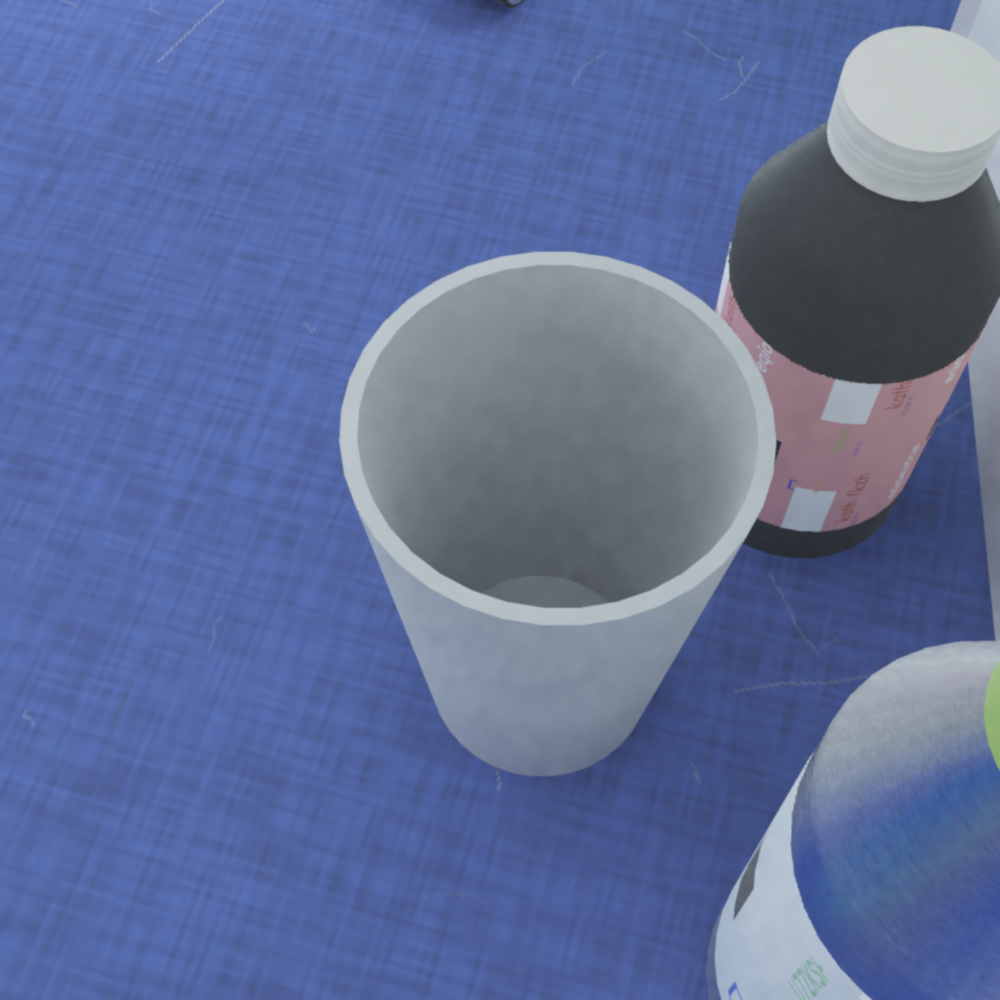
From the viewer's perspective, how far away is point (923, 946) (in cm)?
19.6

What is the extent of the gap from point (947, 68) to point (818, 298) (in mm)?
47

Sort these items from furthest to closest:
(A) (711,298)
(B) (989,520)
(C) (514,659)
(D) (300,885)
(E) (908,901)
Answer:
(A) (711,298) → (B) (989,520) → (D) (300,885) → (C) (514,659) → (E) (908,901)

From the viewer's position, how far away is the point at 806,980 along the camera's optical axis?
0.773 feet

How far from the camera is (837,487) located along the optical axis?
332 mm

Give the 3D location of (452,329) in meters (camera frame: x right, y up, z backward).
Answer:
(-0.009, 0.032, -0.274)

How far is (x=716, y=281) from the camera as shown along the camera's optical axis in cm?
40.5

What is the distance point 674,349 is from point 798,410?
1.87 inches

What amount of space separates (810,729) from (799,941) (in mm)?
117

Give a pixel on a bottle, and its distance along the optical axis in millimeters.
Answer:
(867, 281), 277 millimeters

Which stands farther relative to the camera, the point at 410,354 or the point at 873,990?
the point at 410,354

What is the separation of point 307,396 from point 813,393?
14.3cm

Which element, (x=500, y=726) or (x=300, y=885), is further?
(x=300, y=885)

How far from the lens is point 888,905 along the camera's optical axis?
19.8 centimetres

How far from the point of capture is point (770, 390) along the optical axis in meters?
0.310

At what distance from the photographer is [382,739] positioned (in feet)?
1.122

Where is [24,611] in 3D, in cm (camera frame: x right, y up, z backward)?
(-11.6, -2.7, -35.7)

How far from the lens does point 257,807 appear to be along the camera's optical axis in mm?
334
